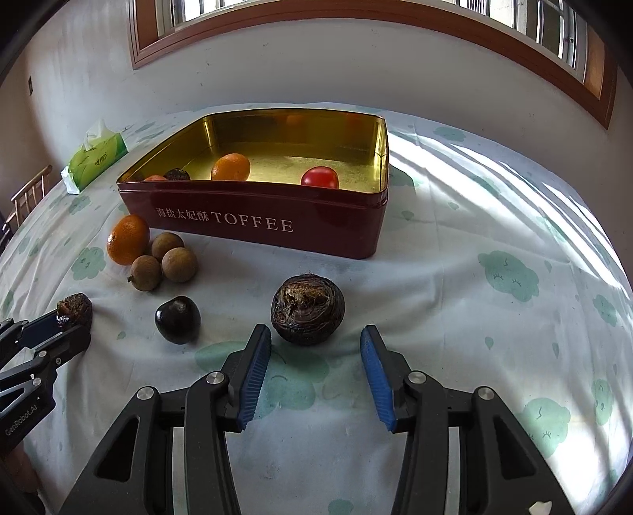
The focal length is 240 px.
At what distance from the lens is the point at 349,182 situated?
22.3cm

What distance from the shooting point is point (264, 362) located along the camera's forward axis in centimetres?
10.6

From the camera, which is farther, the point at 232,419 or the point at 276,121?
the point at 276,121

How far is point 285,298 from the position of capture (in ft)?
0.388

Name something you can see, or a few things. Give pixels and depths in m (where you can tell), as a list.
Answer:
- wood-framed window [356,12]
- cloud-print cloth [514,190]: 0.240 m
- red fruit [319,177]: 0.183 m

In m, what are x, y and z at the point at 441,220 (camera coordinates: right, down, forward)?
(0.110, -0.042, 0.190)

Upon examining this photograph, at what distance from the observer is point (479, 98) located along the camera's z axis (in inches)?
14.55

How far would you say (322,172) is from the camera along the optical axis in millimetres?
184

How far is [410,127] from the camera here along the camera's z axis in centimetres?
34.5

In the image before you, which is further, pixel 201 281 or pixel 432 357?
pixel 201 281

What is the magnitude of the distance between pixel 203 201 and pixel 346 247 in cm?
10.3

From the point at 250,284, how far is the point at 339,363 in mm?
73

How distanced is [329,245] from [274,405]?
102 millimetres

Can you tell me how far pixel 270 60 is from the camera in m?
0.450

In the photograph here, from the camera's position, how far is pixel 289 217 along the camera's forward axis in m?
0.148

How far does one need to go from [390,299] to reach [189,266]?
0.422 feet

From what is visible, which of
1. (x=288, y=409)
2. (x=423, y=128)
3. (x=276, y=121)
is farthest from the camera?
(x=423, y=128)

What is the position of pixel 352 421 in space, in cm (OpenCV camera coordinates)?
(1.8, 7.3, 9.9)
